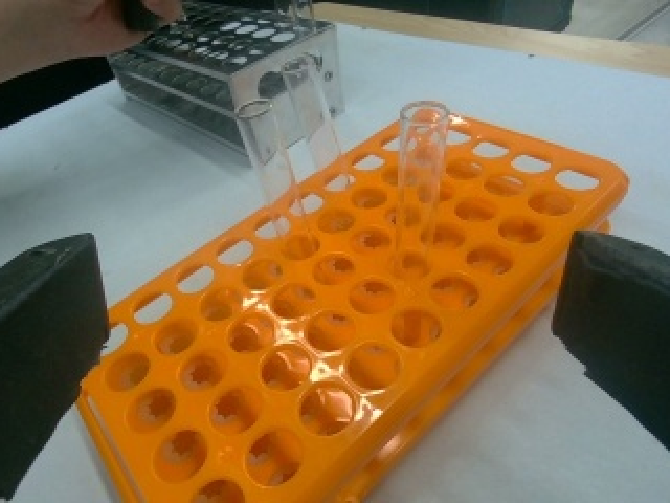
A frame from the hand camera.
Looking through the camera, the spot at (612, 420) is about 186 mm away.
Looking at the spot at (539, 49) and the spot at (289, 204), the one further back is the spot at (539, 49).
In the comparison between the spot at (382, 183) and the spot at (457, 483), the closer to the camera is the spot at (457, 483).
From where the picture was taken, the spot at (495, 263) is about 195 mm away.
